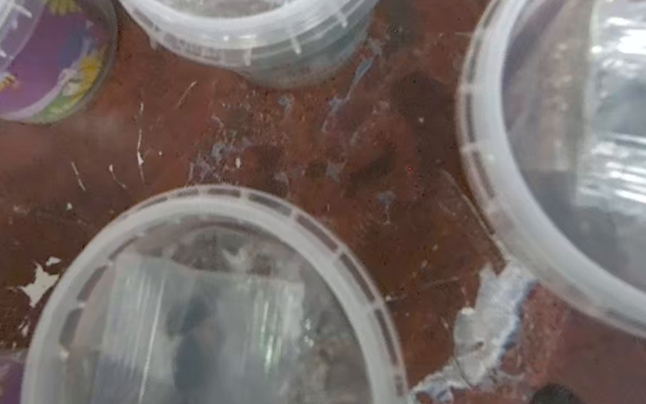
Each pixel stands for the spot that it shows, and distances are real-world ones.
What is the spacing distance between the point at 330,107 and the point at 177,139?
4.9cm

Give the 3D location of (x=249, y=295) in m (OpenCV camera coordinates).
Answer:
(-0.014, 0.015, 0.108)

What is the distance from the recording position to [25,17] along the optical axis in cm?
12.1

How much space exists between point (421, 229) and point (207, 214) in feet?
0.25

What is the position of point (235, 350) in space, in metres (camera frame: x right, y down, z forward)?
(-0.017, 0.025, 0.108)

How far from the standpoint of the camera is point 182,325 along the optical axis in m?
0.11

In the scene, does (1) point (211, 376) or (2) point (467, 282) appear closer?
(1) point (211, 376)

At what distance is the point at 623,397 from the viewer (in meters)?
0.16

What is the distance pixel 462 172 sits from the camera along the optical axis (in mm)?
165

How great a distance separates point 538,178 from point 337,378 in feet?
0.15

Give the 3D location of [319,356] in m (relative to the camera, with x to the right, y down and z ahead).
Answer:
(-0.001, 0.024, 0.105)

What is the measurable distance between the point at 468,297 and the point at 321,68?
69mm

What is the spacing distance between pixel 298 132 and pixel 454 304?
0.06m

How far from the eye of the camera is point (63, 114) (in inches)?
6.94

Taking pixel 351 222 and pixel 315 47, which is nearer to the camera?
pixel 315 47

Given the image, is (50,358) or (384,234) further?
(384,234)

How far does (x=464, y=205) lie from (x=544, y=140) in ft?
0.20

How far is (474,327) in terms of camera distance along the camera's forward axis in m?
0.16

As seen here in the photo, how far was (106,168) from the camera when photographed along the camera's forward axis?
0.18 m

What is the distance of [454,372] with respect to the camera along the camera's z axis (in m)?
0.16

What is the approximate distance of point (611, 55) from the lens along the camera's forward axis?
0.341ft
